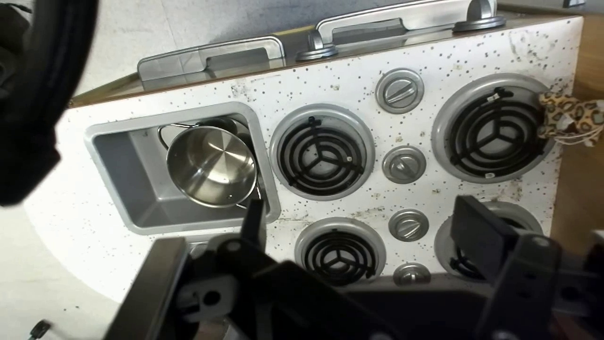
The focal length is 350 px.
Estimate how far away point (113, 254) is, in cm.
57.4
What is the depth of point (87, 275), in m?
0.61
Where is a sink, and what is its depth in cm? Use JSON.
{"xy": [127, 172], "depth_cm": 52.4}
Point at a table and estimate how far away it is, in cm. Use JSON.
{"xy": [292, 90], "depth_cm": 39.7}
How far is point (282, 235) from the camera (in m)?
0.50
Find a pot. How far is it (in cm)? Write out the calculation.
Position in the image: (213, 167)
Edge pixels: (167, 166), (256, 166)
Span in the image = 256 − 167 = 89 px
True span ≈ 12.9 cm
Distance = focal length × true span / span in the image = 350 × 12.9 / 89 = 50.7 cm
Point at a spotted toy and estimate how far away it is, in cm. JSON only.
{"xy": [571, 114], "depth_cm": 32.7}
